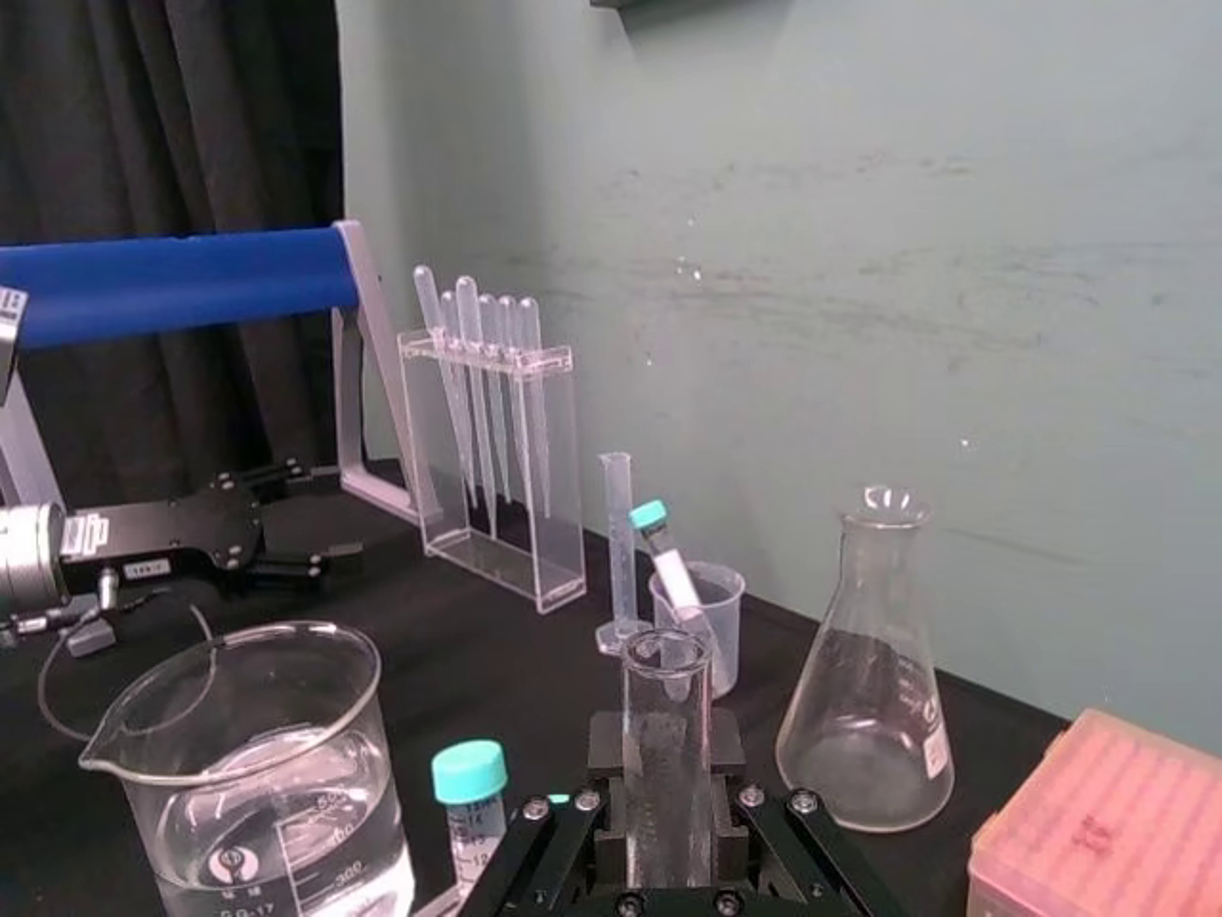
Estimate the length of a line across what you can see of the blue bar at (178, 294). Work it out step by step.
True size ≈ 7.1 cm
Edges: (175, 240), (181, 330)
Size in the image = √((181 − 175)² + (330 − 240)²) = 90 px
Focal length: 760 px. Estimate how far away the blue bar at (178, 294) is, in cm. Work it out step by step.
Distance from the camera = focal length × true size / size in the image = 760 × 7.1 / 90 = 60.0 cm
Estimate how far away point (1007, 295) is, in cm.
63.0
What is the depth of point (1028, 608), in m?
0.686
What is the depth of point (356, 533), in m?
0.719
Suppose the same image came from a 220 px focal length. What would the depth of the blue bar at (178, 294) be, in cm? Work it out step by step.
Distance from the camera = focal length × true size / size in the image = 220 × 7.1 / 90 = 17.4 cm
